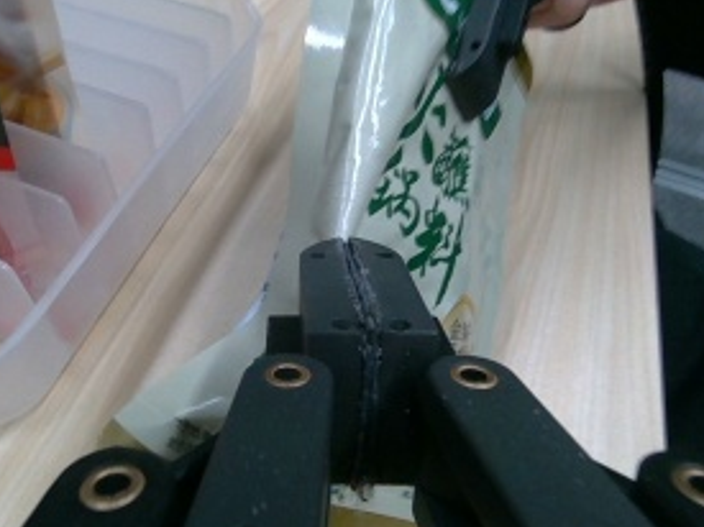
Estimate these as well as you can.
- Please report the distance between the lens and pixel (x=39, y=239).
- Estimated at 17 cm.
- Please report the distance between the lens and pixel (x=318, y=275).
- Estimated at 10 cm.
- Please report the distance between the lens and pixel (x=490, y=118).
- Estimated at 19 cm.
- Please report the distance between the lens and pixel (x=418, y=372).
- Estimated at 8 cm.
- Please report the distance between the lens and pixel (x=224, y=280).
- Estimated at 23 cm.
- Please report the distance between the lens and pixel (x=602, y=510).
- Estimated at 5 cm.
